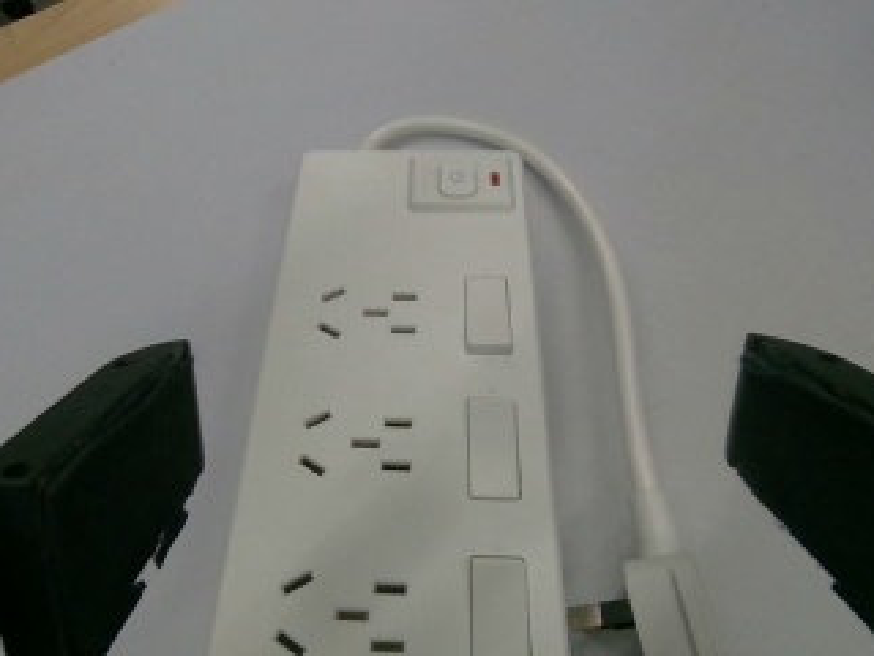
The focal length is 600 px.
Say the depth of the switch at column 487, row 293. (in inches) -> 8 in
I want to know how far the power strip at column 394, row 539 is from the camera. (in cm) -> 15 cm
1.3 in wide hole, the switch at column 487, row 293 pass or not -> Yes
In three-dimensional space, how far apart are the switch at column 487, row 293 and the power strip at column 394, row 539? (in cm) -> 8 cm
